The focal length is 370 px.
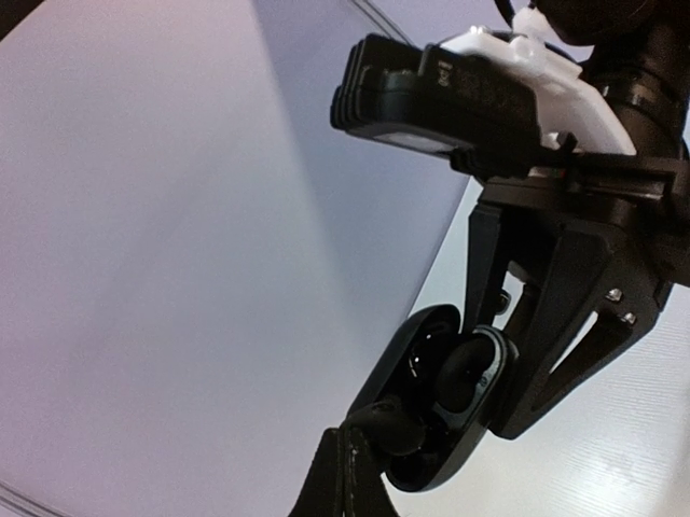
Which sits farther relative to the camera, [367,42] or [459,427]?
[459,427]

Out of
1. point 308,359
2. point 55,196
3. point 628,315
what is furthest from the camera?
point 308,359

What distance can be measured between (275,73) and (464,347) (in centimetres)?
63.6

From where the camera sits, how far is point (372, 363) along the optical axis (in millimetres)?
717

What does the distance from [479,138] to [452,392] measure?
81 millimetres

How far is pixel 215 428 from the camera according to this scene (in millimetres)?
550

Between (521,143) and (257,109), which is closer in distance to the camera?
(521,143)

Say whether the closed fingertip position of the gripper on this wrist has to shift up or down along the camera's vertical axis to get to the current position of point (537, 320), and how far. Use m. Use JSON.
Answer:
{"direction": "up", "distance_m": 0.031}

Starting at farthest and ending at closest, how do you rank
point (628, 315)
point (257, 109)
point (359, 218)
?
point (359, 218)
point (257, 109)
point (628, 315)

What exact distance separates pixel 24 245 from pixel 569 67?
2.038ft

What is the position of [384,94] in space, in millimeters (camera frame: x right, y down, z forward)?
(9, -35, 76)

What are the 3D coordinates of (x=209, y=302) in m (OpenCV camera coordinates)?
(-0.210, 0.077, 0.555)

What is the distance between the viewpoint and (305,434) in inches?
25.05

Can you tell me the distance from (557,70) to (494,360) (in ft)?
0.300

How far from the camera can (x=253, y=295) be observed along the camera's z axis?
59.4 centimetres

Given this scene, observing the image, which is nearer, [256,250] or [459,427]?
[459,427]

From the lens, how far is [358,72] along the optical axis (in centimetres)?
8.0

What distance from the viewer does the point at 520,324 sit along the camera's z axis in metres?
0.150

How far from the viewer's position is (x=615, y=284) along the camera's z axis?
0.091m

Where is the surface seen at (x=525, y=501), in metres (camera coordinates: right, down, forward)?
(0.233, 0.315, 0.353)

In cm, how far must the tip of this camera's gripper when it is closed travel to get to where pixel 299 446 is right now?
62.6

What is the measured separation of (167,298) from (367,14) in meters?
0.728

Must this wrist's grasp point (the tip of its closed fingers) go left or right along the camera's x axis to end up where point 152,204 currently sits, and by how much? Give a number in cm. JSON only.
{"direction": "left", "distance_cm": 29.0}

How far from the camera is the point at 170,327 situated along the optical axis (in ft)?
1.711

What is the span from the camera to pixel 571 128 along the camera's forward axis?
101 mm

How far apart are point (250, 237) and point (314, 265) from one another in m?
0.127

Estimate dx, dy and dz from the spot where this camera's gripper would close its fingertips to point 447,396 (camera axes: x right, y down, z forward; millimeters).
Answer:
(35, -5, 20)
